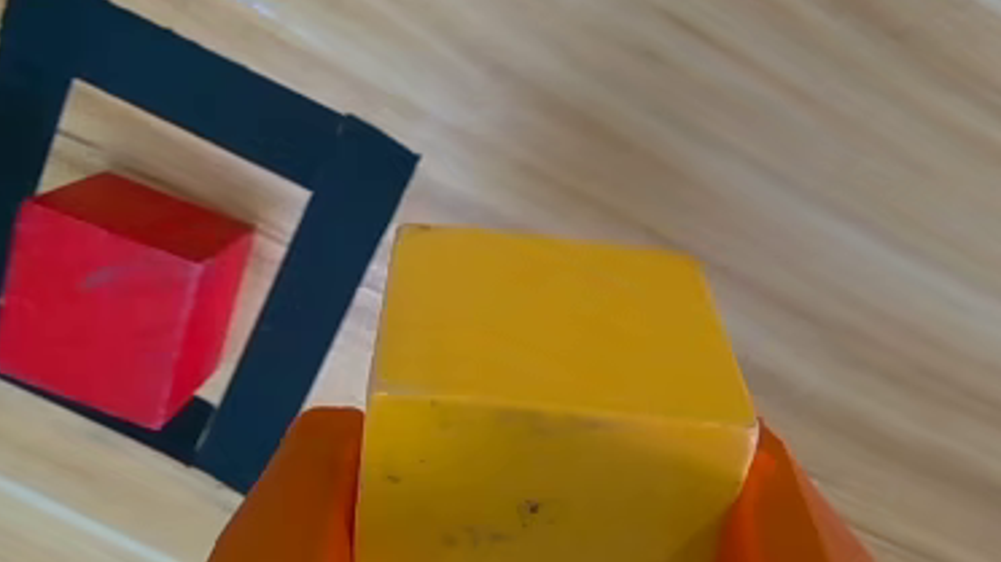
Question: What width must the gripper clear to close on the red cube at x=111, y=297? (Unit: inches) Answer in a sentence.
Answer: The red cube at x=111, y=297 measures 2 in across.

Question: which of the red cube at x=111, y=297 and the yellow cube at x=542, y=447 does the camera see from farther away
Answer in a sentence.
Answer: Comparing the red cube at x=111, y=297 with the yellow cube at x=542, y=447, the object at greater depth is the red cube.

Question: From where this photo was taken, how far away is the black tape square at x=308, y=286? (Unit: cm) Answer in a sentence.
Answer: In this image, the depth of the black tape square at x=308, y=286 is roughly 26 cm.

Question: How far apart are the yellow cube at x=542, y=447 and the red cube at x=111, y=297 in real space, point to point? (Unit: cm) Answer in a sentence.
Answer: Between the yellow cube at x=542, y=447 and the red cube at x=111, y=297, the distance is 13 cm.

